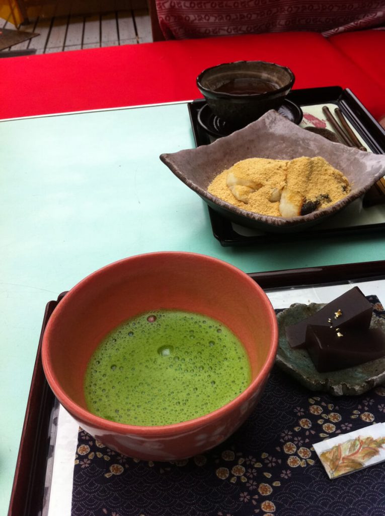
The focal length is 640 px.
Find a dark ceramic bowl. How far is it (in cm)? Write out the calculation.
Pixel: (243, 88)
Edge pixels: (202, 93), (293, 82)
Span in the image = sqrt((293 - 202)**2 + (93 - 82)**2) = 92 px
True span ~ 8.9 cm
Distance from the camera = focal length * true span / span in the image = 640 * 8.9 / 92 = 61.9 cm
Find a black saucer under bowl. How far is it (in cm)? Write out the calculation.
Pixel: (228, 128)
Edge pixels: (200, 124), (301, 111)
Span in the image = sqrt((301 - 200)**2 + (124 - 111)**2) = 102 px
True span ~ 10.0 cm
Distance from the camera = focal length * true span / span in the image = 640 * 10.0 / 102 = 62.7 cm
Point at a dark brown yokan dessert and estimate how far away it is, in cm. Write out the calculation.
Pixel: (335, 317)
Edge pixels: (286, 337), (369, 302)
Span in the image = sqrt((369 - 286)**2 + (337 - 302)**2) = 90 px
True span ~ 5.7 cm
Distance from the camera = focal length * true span / span in the image = 640 * 5.7 / 90 = 40.5 cm
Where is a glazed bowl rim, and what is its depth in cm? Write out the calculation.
Pixel: (154, 429)
Edge pixels: (45, 375), (276, 342)
Span in the image = sqrt((276 - 45)**2 + (375 - 342)**2) = 233 px
True span ~ 12.2 cm
Distance from the camera = focal length * true span / span in the image = 640 * 12.2 / 233 = 33.5 cm
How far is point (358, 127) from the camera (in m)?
0.621
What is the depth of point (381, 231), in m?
0.499
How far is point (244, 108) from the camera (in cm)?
58.3
